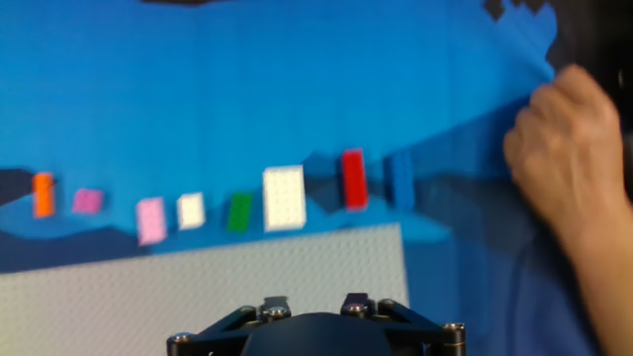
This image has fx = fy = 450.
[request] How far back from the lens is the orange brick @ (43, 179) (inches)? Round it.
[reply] 14 inches
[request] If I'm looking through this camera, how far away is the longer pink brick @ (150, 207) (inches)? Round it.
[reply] 14 inches
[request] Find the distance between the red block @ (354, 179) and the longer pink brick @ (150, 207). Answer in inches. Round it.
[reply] 7 inches
